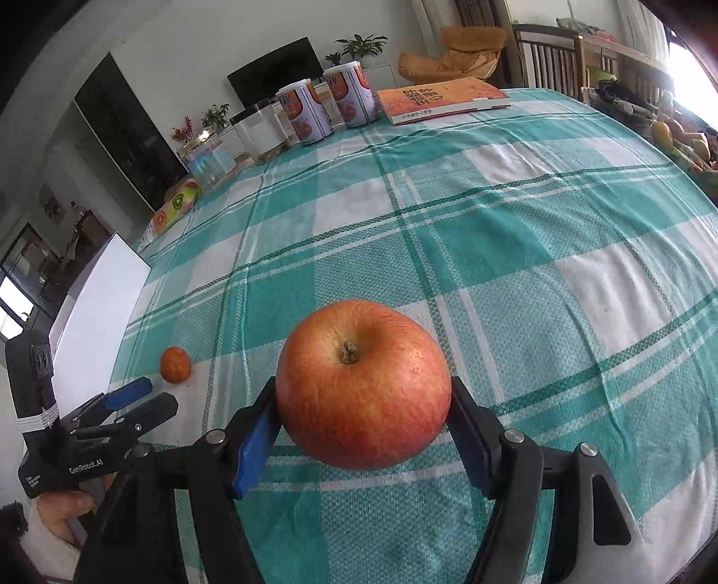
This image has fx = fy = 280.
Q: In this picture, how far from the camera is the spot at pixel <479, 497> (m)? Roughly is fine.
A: About 0.10 m.
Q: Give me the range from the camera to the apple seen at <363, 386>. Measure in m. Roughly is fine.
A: About 0.07 m.
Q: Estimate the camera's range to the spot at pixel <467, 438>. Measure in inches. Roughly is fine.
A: About 3 in.
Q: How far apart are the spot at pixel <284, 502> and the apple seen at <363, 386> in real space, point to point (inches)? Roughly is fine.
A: About 4 in.
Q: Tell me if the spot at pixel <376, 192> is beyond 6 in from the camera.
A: Yes.
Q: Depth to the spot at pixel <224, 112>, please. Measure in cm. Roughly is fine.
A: About 202 cm.
